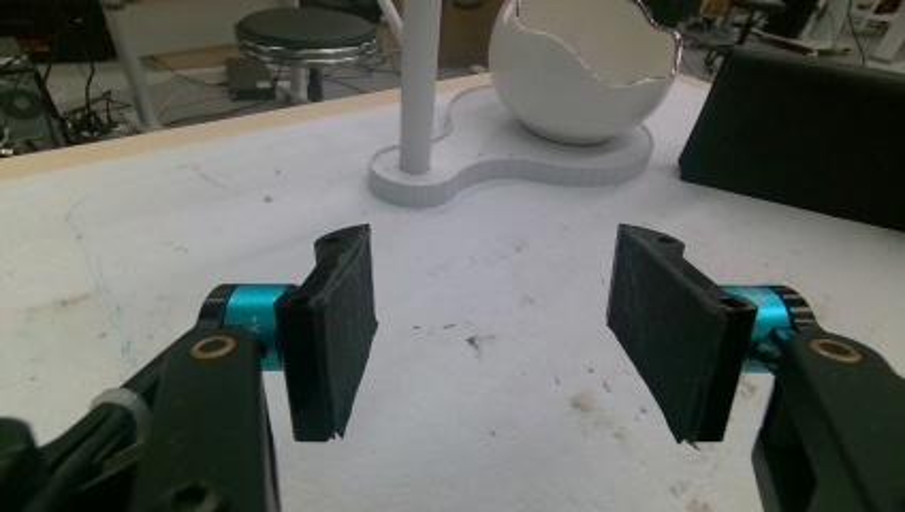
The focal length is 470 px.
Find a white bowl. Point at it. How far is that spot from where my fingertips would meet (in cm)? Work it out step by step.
Where the fingertips would meet: pixel (492, 286), depth ≈ 11.4 cm
White bowl: pixel (553, 43), depth ≈ 28.6 cm
Ahead = object depth − fingertip depth = 28.6 − 11.4 = 17.2 cm
Right of the fingertips ≈ 5.3 cm
Down from the fingertips ≈ -13.9 cm
Distance = √(ahead² + right² + down²) = √(17.2² + 5.3² + (-13.9)²) = 22.7 cm
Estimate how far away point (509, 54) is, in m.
0.313
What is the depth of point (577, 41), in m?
0.368
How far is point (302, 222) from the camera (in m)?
0.263
